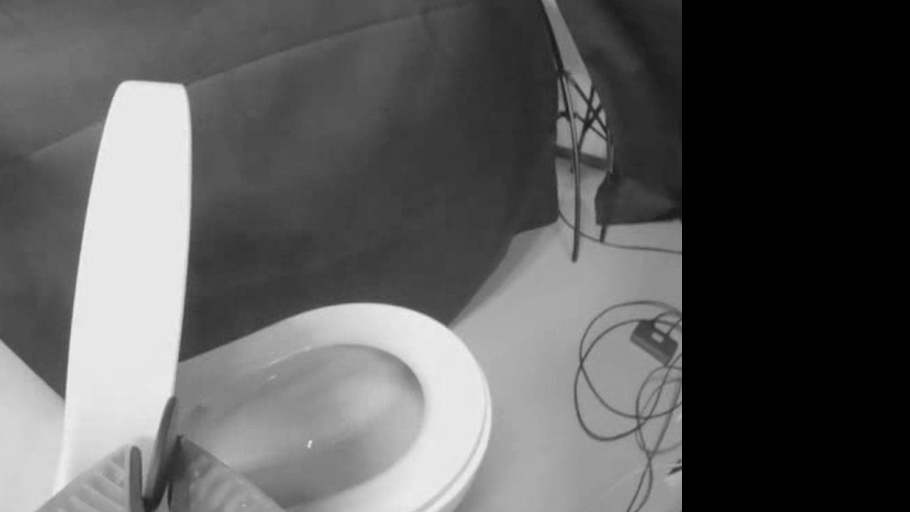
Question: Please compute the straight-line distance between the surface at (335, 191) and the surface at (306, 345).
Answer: approx. 35.2 centimeters

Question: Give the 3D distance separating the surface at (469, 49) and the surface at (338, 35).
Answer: approx. 26.1 centimeters

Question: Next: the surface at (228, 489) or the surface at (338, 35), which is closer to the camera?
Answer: the surface at (228, 489)

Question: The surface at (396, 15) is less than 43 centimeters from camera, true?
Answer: no

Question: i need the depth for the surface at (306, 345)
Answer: approx. 51.5 centimeters

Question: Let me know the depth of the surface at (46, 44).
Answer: approx. 49.8 centimeters

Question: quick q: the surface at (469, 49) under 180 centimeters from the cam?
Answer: yes

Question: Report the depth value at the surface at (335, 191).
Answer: approx. 77.1 centimeters

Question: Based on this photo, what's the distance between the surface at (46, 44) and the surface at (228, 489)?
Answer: approx. 69.8 centimeters

